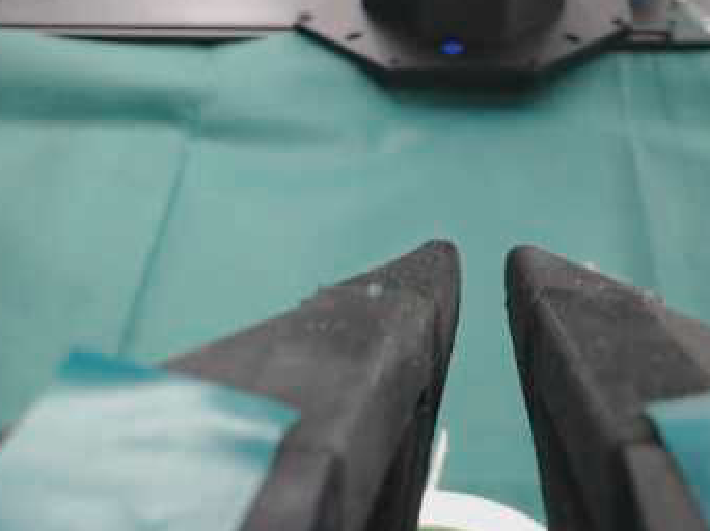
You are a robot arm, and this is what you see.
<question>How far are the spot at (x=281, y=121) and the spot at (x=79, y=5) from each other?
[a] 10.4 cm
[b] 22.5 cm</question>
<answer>[b] 22.5 cm</answer>
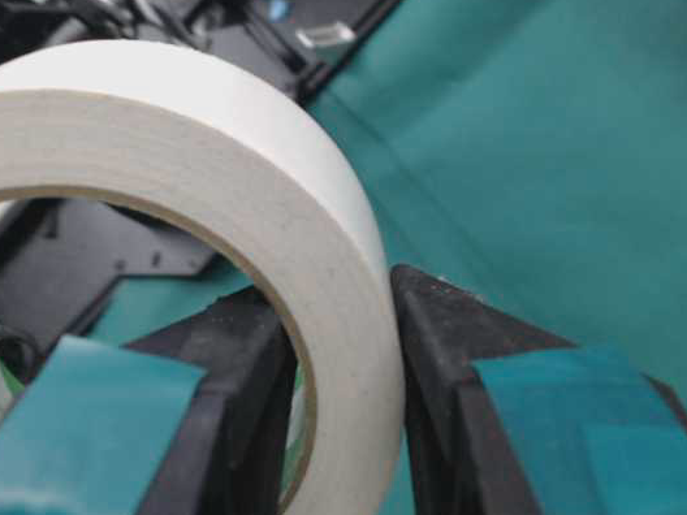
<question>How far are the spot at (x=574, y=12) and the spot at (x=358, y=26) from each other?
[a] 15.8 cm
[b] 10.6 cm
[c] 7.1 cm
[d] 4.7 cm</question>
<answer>[a] 15.8 cm</answer>
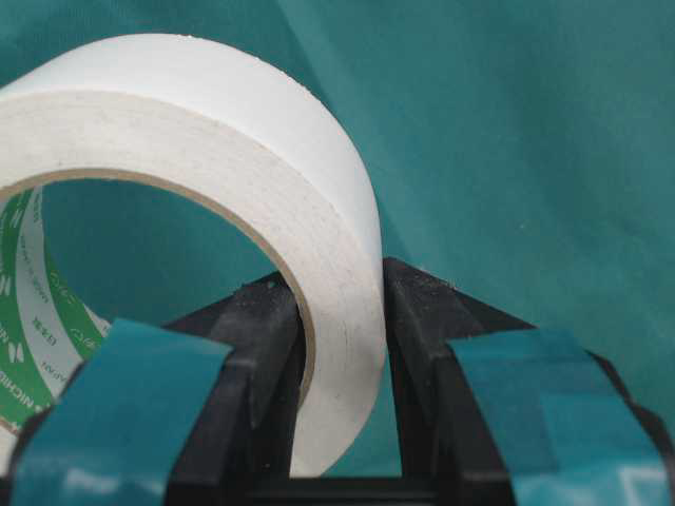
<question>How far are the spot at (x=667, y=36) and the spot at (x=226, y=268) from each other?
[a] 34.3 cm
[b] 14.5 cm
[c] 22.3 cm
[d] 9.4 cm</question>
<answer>[c] 22.3 cm</answer>
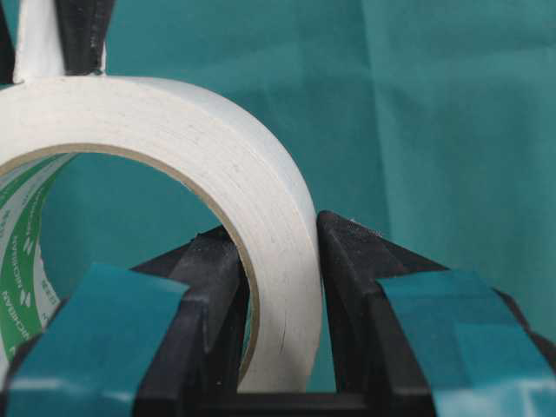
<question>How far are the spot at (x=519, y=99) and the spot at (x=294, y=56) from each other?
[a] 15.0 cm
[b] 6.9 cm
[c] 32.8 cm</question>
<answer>[a] 15.0 cm</answer>
